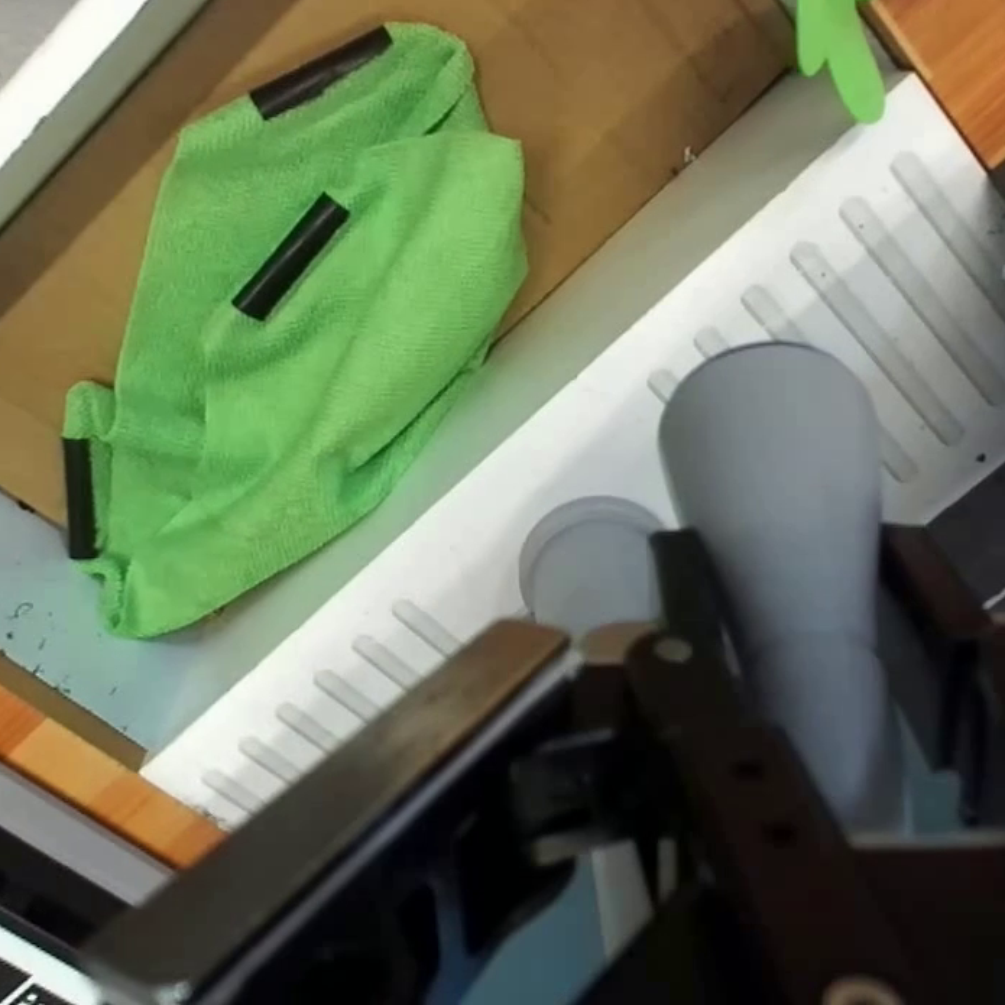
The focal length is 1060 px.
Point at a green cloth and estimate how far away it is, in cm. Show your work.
Position in the image: (266, 417)
Endpoints: (167, 631), (429, 28)
Apparent span = √((429 − 167)² + (631 − 28)²) = 657 px
Actual span ≈ 23.2 cm
Depth = focal length × actual span ÷ apparent span = 1060 × 23.2 ÷ 657 = 37.4 cm
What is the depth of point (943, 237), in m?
0.31
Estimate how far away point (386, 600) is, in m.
0.34
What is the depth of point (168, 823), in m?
0.36
